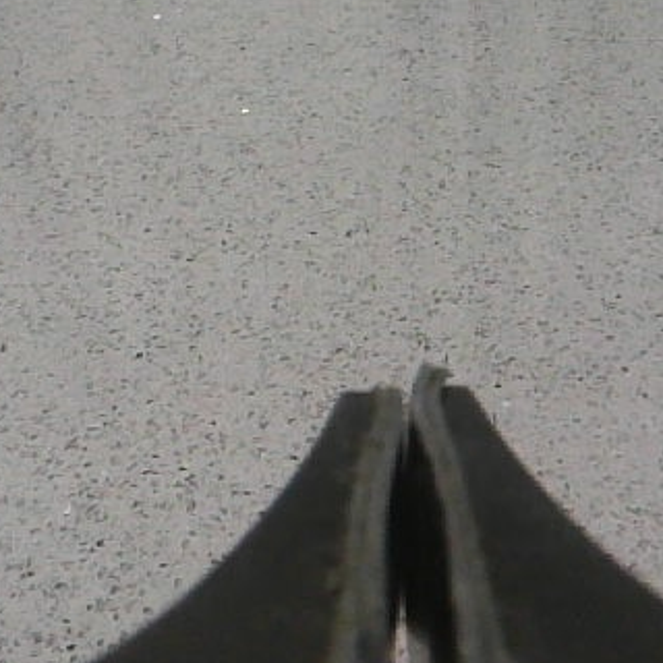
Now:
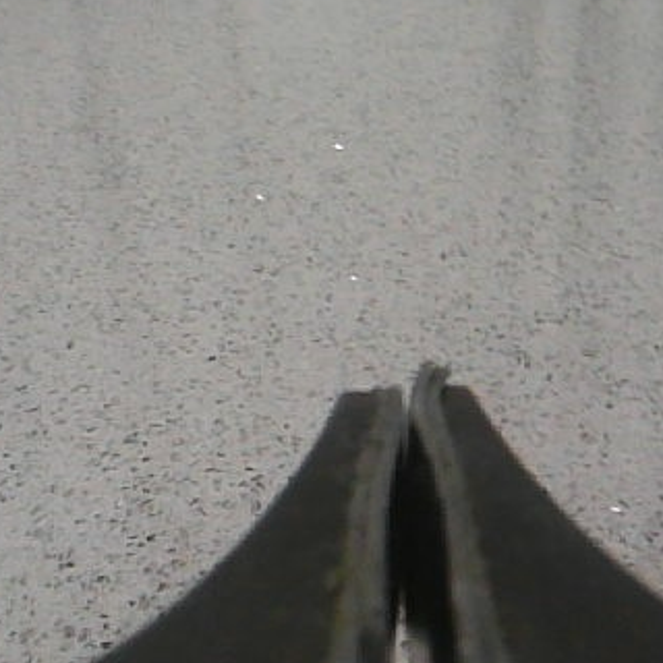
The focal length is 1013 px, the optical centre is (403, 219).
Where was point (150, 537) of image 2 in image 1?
[99, 542]
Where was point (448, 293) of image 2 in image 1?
[354, 274]
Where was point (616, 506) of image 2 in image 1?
hidden
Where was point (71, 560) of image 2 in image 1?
[31, 569]
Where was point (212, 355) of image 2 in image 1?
[139, 352]
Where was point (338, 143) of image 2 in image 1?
[244, 107]
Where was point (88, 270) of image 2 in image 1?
[11, 263]
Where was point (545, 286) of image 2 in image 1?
[442, 263]
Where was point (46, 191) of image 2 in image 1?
out of view
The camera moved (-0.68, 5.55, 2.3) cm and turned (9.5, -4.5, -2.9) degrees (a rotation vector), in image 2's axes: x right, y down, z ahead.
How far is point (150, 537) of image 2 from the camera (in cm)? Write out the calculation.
Same point in image 1: (99, 542)
Lens distortion: small
Corrected for the turn = (99, 542) rotated by (-9.5, 4.5, 2.9) degrees = (145, 715)
Disparity in y = 715 - 537 = 178 px
Pixels from centre = 715 - 219 = 496 px
Depth = (focal length × move down - pixels from centre × move ahead) / disparity = (1013 × 5.55 - 496 × 2.3) / 178 = (5622.15 - 1140.8) / 178 = 4481.35 / 178 = 25.2 cm
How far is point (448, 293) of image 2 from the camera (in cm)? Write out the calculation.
Same point in image 1: (354, 274)
Lens distortion: small
Corrected for the turn = (354, 274) rotated by (-9.5, 4.5, 2.9) degrees = (426, 445)
Disparity in y = 445 - 293 = 152 px
Pixels from centre = 445 - 219 = 226 px
Depth = (focal length × move down - pixels from centre × move ahead) / disparity = (1013 × 5.55 - 226 × 2.3) / 152 = (5622.15 - 519.8) / 152 = 5102.35 / 152 = 33.6 cm
